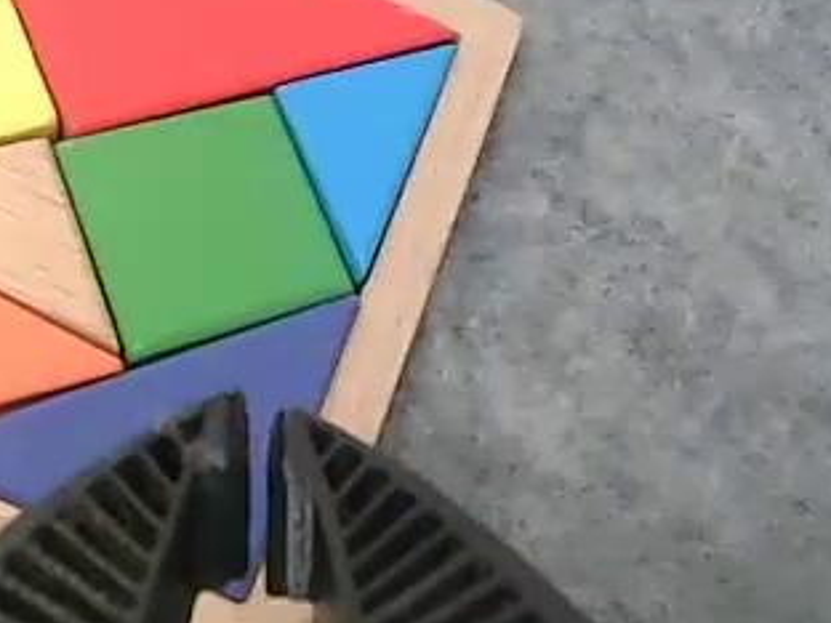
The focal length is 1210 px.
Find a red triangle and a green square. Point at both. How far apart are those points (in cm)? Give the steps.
Red triangle: at (161, 9), depth ≈ 19.9 cm
Green square: at (203, 222), depth ≈ 18.5 cm
Offset in the image plane ≈ 3.6 cm
Depth offset = 19.9 - 18.5 = 1.4 cm
Distance = √(offset in the image plane² + depth offset²) = √(3.6² + 1.4²) = 3.9 cm
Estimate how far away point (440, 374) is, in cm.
18.5
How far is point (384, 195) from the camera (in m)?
0.192
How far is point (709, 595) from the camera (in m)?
0.179
